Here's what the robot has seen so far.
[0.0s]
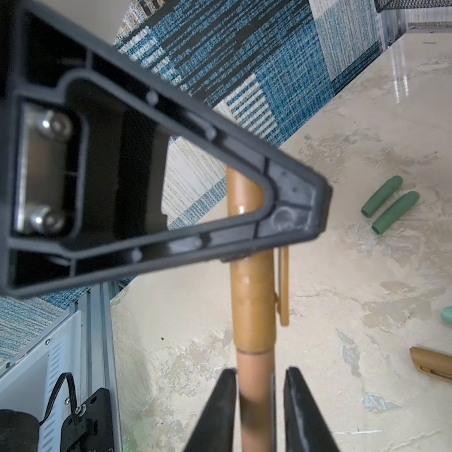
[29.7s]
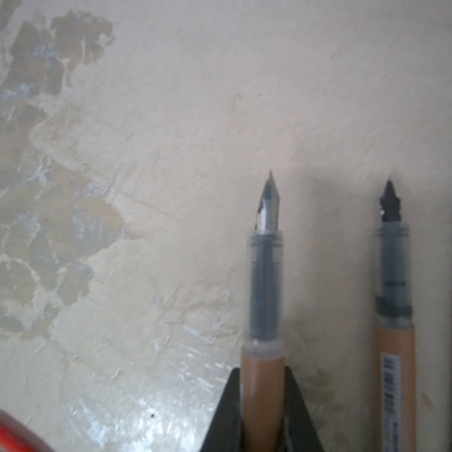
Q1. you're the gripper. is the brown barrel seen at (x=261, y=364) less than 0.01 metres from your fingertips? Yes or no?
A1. No.

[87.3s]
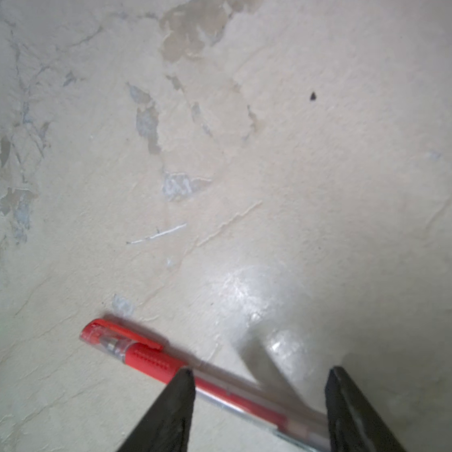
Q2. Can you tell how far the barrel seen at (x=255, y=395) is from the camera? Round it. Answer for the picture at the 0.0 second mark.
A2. About 0.09 metres.

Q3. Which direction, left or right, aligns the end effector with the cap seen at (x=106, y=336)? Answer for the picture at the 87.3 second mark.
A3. Left.

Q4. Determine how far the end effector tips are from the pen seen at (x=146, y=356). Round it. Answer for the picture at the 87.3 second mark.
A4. About 0.06 metres.

